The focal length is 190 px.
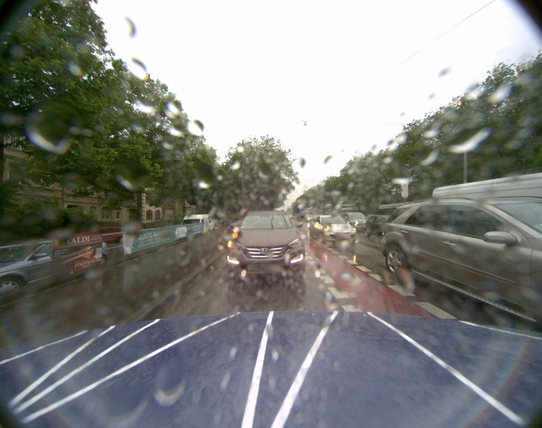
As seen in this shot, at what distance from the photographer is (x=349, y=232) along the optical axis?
9335mm

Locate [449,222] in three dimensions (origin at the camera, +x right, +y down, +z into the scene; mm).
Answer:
(2977, 109, 3197)

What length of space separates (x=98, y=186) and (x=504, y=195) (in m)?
15.1

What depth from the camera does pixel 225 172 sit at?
32787 millimetres

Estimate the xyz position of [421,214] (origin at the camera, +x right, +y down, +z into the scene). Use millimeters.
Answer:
(3205, -25, 4080)

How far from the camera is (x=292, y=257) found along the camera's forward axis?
4099mm

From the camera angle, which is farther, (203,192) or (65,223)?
(203,192)

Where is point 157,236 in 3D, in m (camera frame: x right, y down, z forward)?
(-4.64, 0.82, 7.75)

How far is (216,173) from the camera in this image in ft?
120

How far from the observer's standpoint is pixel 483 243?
267 centimetres

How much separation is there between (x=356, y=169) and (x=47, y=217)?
6761cm

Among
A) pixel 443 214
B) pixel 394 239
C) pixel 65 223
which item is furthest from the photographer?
pixel 65 223

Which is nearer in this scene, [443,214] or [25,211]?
[443,214]

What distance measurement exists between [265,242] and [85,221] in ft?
79.2

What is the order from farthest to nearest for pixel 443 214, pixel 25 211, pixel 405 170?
pixel 405 170 > pixel 25 211 > pixel 443 214

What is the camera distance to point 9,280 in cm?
331

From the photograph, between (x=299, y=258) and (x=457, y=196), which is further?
(x=457, y=196)

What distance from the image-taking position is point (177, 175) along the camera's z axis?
20585mm

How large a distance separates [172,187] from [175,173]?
2.00m

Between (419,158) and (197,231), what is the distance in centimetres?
4080

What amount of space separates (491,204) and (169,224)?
143ft

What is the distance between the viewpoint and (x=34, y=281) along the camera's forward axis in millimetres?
5182

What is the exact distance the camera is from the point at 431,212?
3703mm
